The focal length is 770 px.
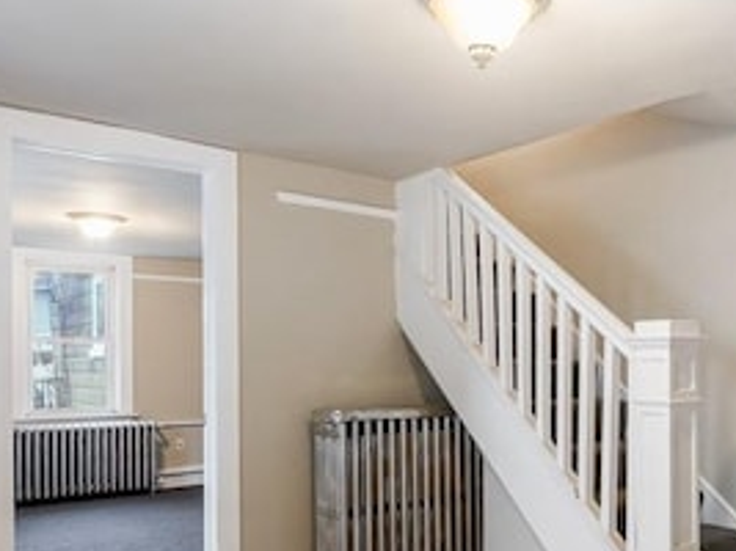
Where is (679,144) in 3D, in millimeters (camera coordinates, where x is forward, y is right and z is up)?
(3705, 1568, 653)

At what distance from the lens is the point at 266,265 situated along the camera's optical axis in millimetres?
3924

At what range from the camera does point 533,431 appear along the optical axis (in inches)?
124

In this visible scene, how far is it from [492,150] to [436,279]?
0.74m

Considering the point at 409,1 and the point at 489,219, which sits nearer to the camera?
the point at 409,1

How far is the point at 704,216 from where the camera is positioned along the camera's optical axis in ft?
11.7

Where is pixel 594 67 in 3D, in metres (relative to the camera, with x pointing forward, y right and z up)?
(2.60, 0.78, 0.70)

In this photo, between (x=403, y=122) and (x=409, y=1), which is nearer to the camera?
(x=409, y=1)

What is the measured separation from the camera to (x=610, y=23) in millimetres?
2263

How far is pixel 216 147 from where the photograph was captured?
382 cm

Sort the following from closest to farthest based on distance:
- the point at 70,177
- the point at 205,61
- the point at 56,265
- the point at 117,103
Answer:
the point at 205,61 < the point at 117,103 < the point at 70,177 < the point at 56,265

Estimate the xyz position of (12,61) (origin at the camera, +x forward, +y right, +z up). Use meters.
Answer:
(2.90, -1.12, 0.68)

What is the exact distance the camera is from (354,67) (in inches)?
108

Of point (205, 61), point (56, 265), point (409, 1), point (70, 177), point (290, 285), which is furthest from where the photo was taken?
point (56, 265)

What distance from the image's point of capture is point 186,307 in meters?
8.45

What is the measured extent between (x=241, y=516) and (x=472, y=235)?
5.69ft

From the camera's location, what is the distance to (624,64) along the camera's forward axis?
2.55 meters

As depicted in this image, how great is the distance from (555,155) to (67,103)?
8.21ft

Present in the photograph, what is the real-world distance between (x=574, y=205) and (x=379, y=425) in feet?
5.58

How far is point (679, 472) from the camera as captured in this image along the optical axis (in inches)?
100

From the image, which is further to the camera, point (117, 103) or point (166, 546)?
point (166, 546)

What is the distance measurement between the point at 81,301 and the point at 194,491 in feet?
7.13

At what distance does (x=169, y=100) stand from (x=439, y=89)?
1.04m
